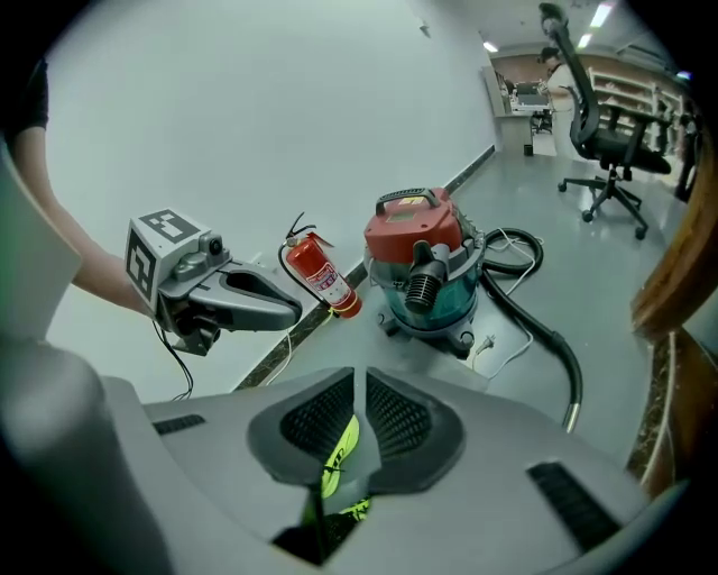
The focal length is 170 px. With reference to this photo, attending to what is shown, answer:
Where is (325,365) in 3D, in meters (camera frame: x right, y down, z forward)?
(-0.141, 0.352, 0.683)

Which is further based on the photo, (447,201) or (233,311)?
(447,201)

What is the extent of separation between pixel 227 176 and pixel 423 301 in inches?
27.06

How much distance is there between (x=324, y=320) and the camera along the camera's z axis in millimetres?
859

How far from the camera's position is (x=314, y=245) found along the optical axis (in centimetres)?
58.8

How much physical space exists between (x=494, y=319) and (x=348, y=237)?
69.2 centimetres

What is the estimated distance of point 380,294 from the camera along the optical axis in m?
0.81

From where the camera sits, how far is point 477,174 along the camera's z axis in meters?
1.19

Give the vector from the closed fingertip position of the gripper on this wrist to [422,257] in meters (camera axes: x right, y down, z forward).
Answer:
(0.118, -0.099, 0.172)

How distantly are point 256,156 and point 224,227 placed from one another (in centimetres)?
27.0

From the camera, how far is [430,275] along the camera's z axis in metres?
0.27

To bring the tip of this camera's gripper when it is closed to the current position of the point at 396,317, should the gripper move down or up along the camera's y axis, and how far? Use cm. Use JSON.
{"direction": "down", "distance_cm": 6.0}

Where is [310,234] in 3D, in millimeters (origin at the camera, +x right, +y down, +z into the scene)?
(-174, -182, 584)

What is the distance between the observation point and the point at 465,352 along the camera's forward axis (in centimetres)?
46.8

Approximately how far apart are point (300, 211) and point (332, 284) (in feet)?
1.04

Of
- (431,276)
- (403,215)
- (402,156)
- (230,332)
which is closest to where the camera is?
(431,276)

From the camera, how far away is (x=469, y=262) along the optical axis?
1.047 ft

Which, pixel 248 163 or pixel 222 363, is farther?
pixel 222 363

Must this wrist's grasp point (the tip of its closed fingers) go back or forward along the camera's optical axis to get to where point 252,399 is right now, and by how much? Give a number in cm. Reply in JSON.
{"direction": "back", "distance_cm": 5.3}

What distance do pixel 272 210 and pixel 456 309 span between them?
698 mm

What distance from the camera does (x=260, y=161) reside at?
0.46 m

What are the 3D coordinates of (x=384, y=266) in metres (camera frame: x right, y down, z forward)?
(0.057, -0.039, 0.368)

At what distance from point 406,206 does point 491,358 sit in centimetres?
52.2

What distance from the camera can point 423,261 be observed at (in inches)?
11.14

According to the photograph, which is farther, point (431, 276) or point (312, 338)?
point (312, 338)

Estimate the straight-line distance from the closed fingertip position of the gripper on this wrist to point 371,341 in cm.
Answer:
59.0

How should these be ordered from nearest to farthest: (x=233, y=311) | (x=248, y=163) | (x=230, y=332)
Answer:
(x=233, y=311) < (x=248, y=163) < (x=230, y=332)
